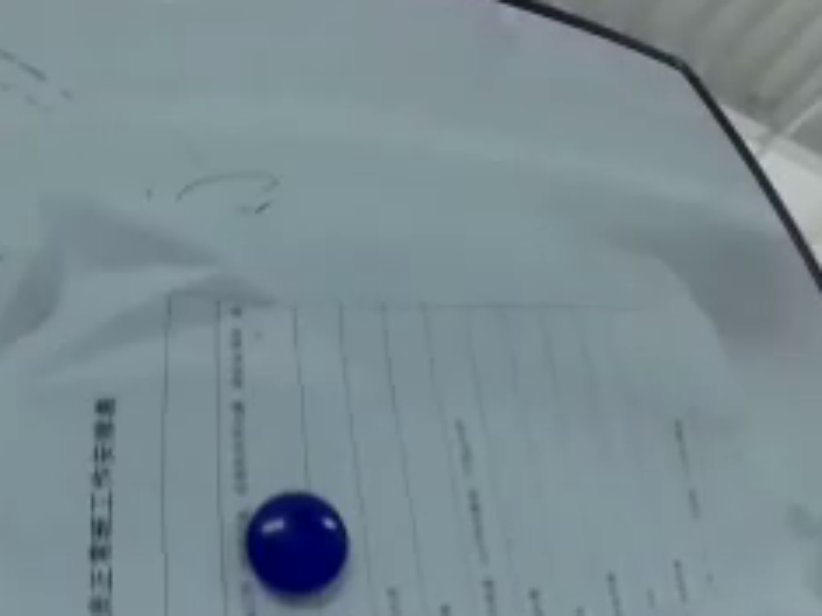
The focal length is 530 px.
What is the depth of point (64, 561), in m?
0.136
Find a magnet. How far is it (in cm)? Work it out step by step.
Location: (295, 544)
Edges: (297, 491), (297, 603)
Apparent size = 603 - 491 = 112 px
Actual size ≈ 3.3 cm
Distance = focal length · actual size / apparent size = 530 · 3.3 / 112 = 15.6 cm
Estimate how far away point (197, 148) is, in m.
0.213
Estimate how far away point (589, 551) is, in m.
0.183
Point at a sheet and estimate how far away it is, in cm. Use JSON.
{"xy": [424, 470], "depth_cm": 17.9}
